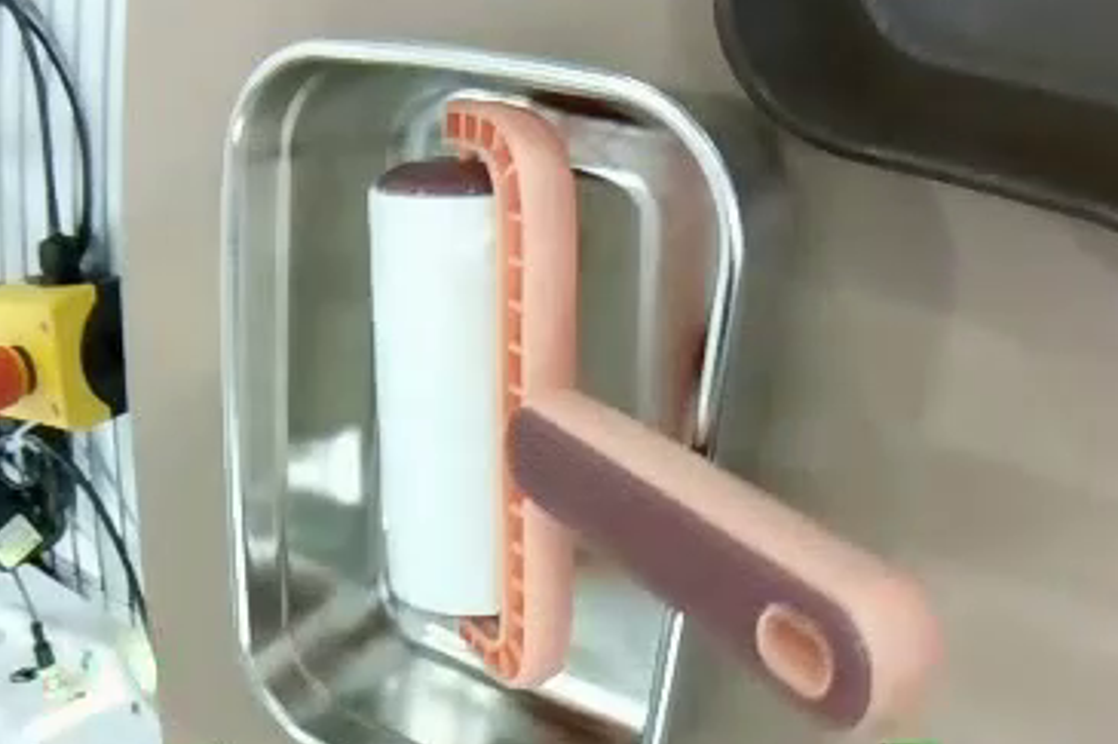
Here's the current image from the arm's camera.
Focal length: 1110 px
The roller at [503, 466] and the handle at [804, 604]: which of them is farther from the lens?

roller

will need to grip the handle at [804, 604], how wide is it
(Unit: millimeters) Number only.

22

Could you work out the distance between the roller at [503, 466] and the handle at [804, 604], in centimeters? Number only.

10.3

